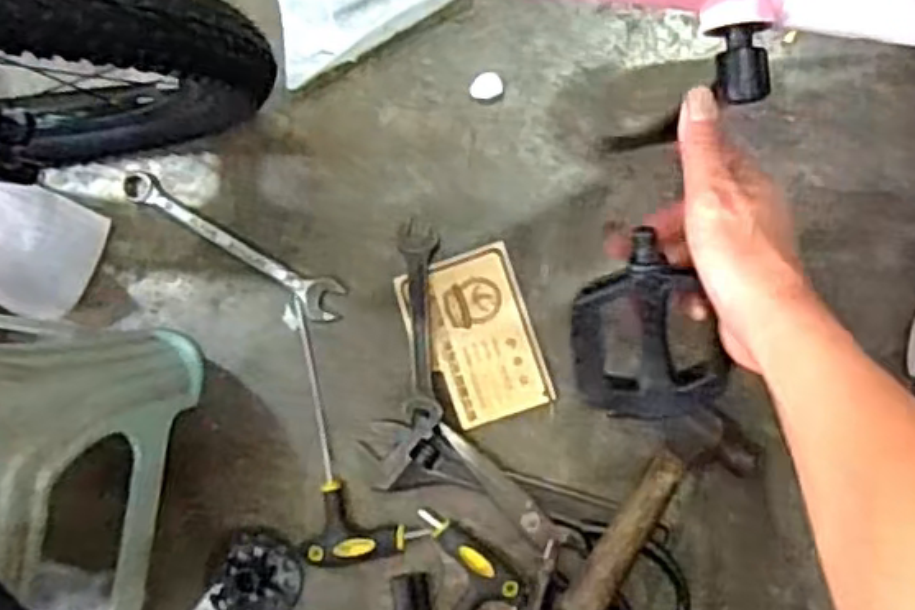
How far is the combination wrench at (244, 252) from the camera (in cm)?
76.0
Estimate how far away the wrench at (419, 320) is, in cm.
72.4
